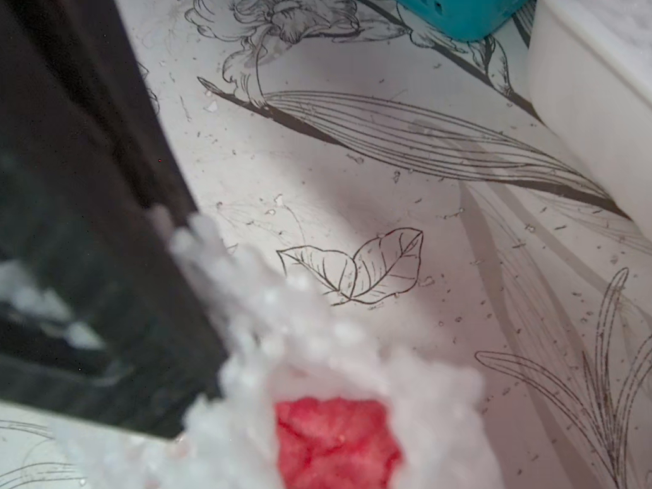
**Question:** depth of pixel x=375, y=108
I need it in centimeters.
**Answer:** About 22.5 centimeters

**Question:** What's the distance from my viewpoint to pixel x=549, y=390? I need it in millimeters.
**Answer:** About 149 millimeters

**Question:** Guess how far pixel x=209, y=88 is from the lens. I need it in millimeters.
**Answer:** About 253 millimeters

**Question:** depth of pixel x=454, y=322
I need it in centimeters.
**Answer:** About 16.8 centimeters

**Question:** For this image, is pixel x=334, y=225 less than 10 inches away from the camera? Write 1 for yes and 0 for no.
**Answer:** 1

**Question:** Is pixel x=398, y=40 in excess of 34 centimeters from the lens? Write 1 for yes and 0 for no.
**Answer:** 0

